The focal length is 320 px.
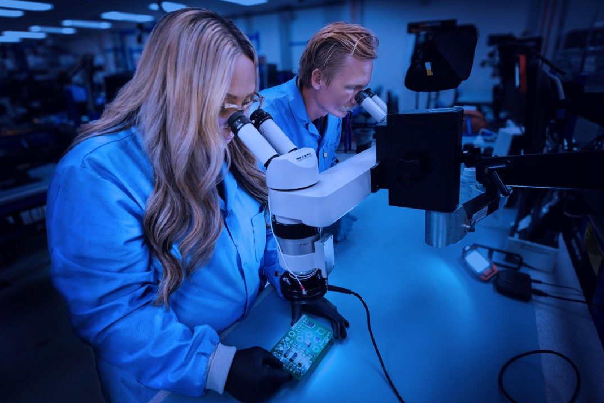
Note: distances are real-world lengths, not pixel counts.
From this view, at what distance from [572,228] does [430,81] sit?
1.71 metres

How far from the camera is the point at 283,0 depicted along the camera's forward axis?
7317 mm

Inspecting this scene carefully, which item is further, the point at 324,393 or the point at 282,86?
the point at 282,86

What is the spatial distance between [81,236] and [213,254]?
0.96 feet

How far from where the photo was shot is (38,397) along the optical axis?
1.75 metres

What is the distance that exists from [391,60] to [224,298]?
7902mm

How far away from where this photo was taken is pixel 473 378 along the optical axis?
2.47 feet

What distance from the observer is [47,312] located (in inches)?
94.6

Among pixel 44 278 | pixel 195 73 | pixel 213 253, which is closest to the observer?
pixel 195 73

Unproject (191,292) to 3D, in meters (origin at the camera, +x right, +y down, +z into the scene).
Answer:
(-0.29, 0.24, 0.84)

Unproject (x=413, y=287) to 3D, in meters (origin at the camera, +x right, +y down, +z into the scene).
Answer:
(0.36, 0.28, 1.05)

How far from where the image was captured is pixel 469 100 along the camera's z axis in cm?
482

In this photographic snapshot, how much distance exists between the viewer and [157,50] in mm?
671

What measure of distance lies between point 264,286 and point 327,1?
8.30 m

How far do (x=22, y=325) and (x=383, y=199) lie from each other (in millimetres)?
2681

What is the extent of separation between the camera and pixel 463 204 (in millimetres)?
589

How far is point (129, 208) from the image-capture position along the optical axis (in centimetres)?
68

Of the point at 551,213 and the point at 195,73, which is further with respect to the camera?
the point at 551,213

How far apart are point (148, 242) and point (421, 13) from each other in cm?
806

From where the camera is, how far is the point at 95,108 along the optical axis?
4028 millimetres

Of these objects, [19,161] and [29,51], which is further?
[29,51]

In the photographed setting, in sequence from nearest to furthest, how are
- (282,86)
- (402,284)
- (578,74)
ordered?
(402,284) → (282,86) → (578,74)

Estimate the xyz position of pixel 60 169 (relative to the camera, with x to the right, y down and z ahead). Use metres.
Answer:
(-0.49, -0.06, 0.63)
